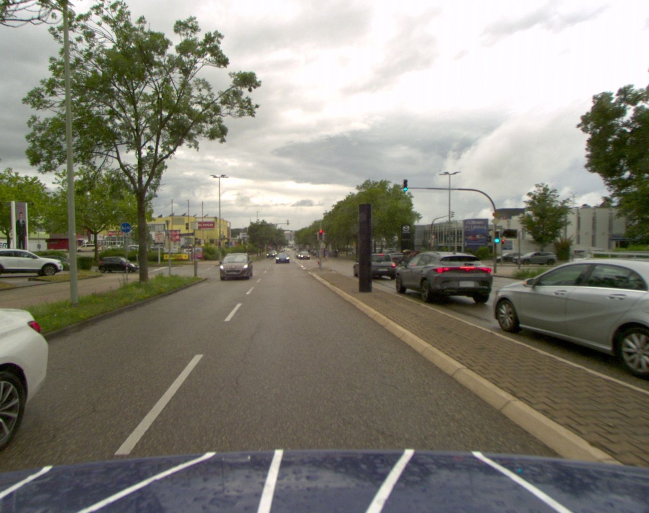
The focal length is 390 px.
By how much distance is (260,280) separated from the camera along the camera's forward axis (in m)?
22.7

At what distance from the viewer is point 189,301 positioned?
1343cm

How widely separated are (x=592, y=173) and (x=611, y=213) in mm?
55874

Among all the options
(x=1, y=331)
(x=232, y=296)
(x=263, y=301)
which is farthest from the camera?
(x=232, y=296)

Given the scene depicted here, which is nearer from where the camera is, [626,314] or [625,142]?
[626,314]

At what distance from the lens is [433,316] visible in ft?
30.3

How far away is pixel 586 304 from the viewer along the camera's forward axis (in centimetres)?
584

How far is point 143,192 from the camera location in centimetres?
1436

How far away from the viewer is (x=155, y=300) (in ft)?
43.5

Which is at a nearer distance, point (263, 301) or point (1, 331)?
point (1, 331)

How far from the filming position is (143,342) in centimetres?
714

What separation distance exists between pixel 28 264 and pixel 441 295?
2100cm

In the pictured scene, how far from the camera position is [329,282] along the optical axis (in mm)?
18552

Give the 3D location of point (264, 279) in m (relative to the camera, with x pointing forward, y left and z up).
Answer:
(23.67, 3.91, -1.42)

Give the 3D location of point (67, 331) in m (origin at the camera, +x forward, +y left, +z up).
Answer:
(7.75, 5.62, -1.63)

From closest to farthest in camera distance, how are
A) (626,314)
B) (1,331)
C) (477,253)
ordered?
1. (1,331)
2. (626,314)
3. (477,253)

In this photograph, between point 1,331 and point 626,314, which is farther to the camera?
point 626,314

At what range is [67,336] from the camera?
24.6 feet

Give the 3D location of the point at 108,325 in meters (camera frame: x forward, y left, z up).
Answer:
(9.08, 5.47, -1.72)

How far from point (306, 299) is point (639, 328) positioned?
9.50 m

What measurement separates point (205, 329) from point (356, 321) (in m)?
3.51

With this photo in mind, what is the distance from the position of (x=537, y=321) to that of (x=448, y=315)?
371cm

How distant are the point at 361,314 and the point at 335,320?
920mm
